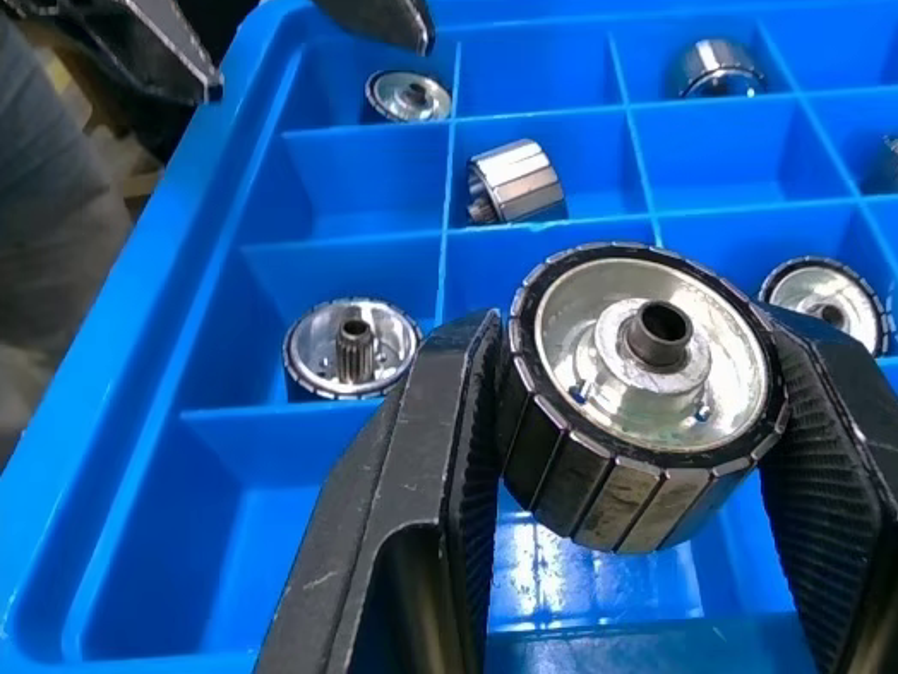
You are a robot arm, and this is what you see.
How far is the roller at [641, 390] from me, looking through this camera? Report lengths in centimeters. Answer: 7.6 centimeters
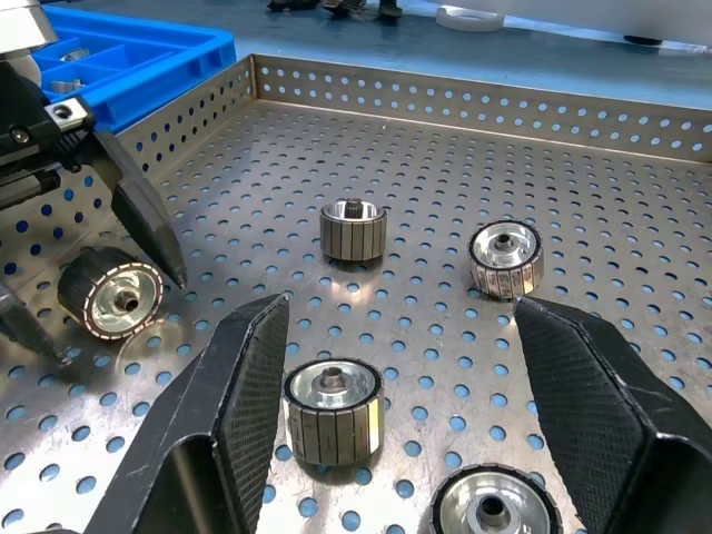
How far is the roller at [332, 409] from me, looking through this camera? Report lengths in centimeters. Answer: 15.5 centimeters
